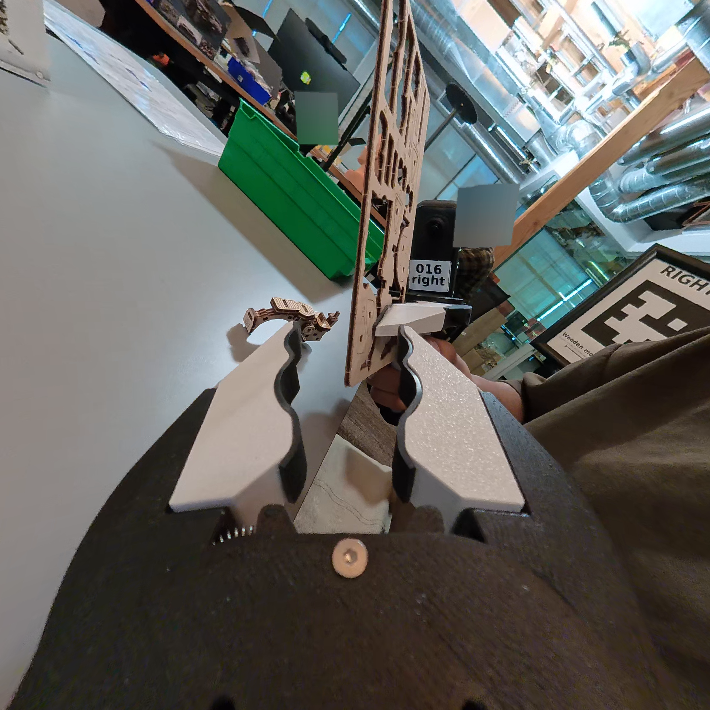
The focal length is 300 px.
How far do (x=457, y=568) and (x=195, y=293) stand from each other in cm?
25.5

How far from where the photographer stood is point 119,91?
16.11 inches

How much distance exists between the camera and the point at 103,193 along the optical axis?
0.795 feet

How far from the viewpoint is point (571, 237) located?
15.996 feet

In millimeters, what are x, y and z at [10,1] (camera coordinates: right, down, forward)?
(-289, -296, 250)

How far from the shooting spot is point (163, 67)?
209.3 centimetres

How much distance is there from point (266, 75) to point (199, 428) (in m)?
3.70

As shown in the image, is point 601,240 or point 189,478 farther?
point 601,240

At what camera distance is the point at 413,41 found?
140 mm

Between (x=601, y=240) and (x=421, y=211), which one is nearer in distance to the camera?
(x=421, y=211)

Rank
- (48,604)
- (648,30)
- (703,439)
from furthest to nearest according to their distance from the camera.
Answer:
(648,30) > (703,439) > (48,604)

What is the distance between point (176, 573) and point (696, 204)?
4660 millimetres

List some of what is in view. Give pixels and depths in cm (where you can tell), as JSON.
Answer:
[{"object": "green bin", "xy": [296, 207], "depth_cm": 48.0}, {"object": "grey table", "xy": [96, 269], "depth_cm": 18.7}, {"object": "small curved wooden assembly", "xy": [292, 313]}]

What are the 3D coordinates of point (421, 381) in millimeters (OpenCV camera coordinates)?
(21, 9, 97)

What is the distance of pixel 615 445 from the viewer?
25.1 centimetres

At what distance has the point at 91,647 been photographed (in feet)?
0.14

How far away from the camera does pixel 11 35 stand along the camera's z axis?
10.09 inches

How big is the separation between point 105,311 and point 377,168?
17.0cm
